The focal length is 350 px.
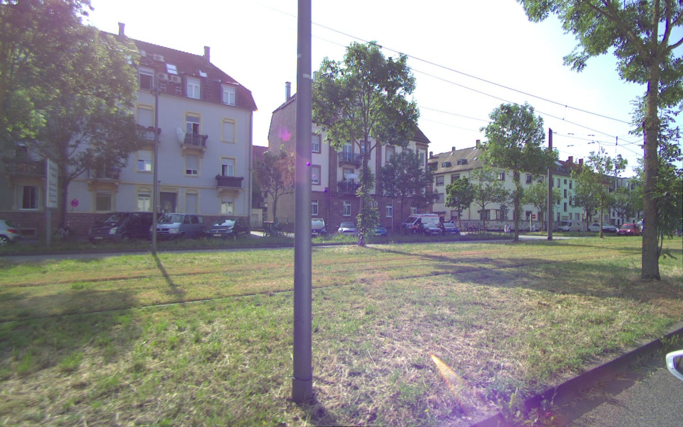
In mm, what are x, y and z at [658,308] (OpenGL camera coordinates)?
(4672, -1317, -5208)

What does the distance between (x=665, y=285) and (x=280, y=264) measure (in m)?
8.60

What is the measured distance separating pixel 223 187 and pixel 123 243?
15155 millimetres

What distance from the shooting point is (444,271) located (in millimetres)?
8552

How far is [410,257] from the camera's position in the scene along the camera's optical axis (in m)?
11.6

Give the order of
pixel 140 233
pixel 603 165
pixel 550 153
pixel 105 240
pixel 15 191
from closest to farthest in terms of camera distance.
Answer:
pixel 105 240 → pixel 140 233 → pixel 550 153 → pixel 15 191 → pixel 603 165

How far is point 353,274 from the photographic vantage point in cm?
817

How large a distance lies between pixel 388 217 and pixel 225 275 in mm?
37678

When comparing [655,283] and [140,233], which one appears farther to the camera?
[140,233]

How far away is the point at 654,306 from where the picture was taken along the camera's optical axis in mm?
5372

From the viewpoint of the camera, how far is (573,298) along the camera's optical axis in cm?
584

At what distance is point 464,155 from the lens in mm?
63753

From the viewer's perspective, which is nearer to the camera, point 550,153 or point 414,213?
point 550,153

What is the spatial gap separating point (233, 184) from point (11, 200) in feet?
52.2

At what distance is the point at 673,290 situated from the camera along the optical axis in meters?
6.40

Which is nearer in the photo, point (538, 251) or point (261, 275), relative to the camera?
point (261, 275)

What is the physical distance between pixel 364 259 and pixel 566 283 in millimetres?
5547

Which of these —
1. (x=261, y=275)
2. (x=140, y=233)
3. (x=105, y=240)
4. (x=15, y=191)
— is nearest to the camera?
(x=261, y=275)

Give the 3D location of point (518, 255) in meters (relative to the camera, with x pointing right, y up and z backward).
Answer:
(6.35, -1.37, -12.77)

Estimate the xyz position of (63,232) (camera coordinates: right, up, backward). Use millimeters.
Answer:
(-16589, -958, -20710)

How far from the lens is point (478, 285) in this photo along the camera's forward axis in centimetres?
685

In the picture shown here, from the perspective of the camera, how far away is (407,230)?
111 ft

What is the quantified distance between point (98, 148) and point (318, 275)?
73.5 feet
